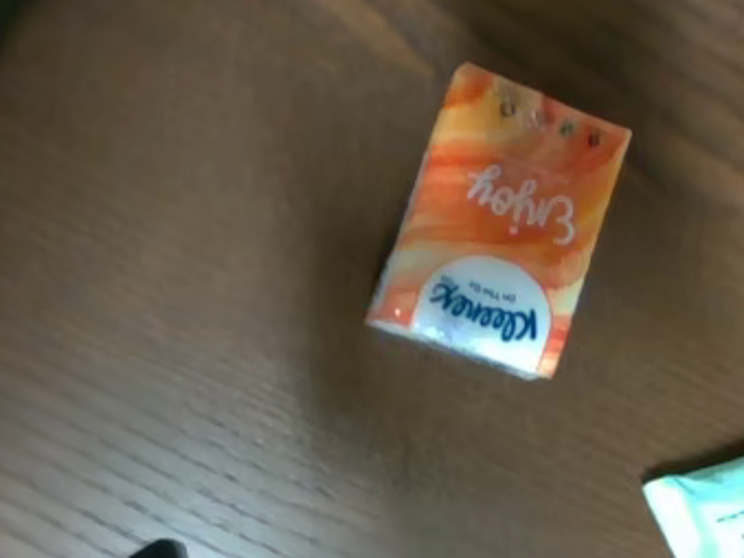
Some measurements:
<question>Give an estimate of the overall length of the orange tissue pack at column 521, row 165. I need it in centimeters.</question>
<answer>7.4</answer>
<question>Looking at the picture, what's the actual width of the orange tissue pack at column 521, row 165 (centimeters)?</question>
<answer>5.1</answer>
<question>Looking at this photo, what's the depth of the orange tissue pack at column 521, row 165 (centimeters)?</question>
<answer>19.3</answer>
